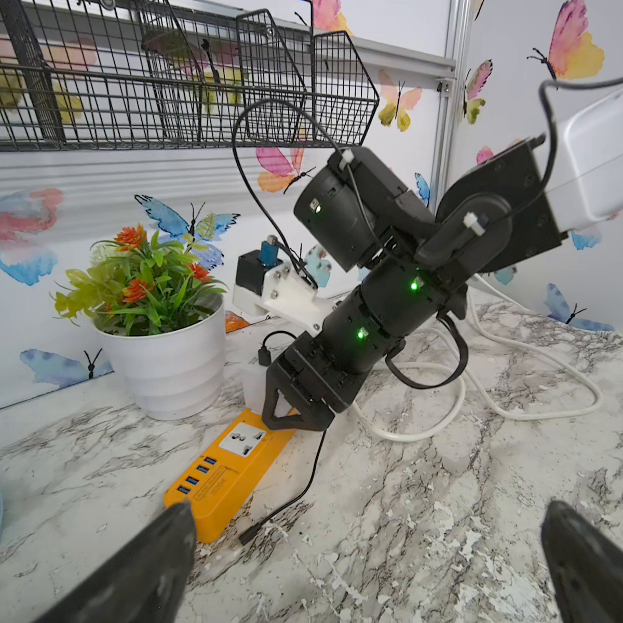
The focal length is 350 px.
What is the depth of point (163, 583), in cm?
7.9
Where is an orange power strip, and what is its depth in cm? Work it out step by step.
Position in the image: (226, 475)
Endpoints: (203, 452), (253, 491)
Apparent size = sqrt((253 - 203)^2 + (491 - 452)^2) = 63 px
Actual size: about 5.7 cm
Depth = focal length * actual size / apparent size = 350 * 5.7 / 63 = 31.7 cm
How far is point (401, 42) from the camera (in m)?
0.644
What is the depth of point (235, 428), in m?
0.353
